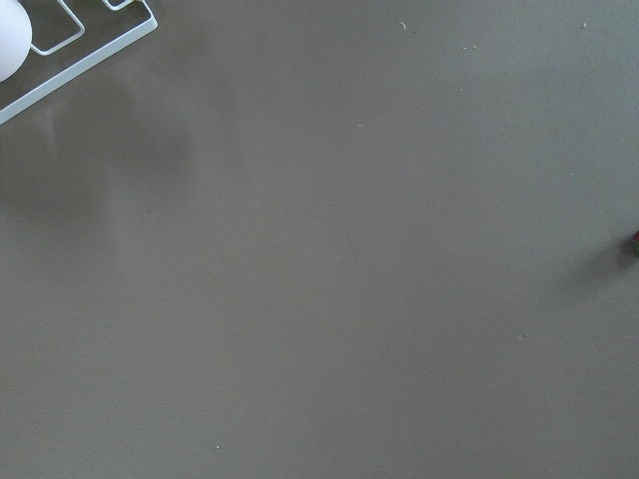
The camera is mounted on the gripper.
* **viewer distance to the spot at pixel 345,442:** 39.2 centimetres
* **distance from camera to the spot at pixel 83,88:** 41.0 centimetres
* **depth to the spot at pixel 106,404:** 38.5 centimetres
* **the spot at pixel 339,443 z-depth:** 39.2 centimetres
* **the spot at pixel 319,46 range from camera:** 42.6 centimetres
* **real distance the spot at pixel 299,378 to the spot at pixel 319,46:** 29.8 centimetres
